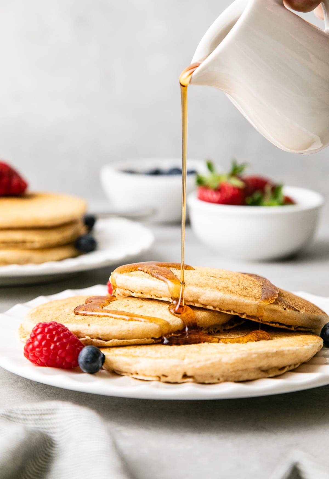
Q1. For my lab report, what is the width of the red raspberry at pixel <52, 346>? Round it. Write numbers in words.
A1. Two centimetres.

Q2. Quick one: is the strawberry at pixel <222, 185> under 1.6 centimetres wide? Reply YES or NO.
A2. NO.

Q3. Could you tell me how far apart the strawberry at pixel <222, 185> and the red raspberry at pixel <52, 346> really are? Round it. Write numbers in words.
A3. Thirty-two centimetres.

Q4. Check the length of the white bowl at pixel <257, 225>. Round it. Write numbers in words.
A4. Ten centimetres.

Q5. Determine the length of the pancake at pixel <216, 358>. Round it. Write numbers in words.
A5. Ten centimetres.

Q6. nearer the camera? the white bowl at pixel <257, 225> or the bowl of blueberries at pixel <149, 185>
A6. The white bowl.

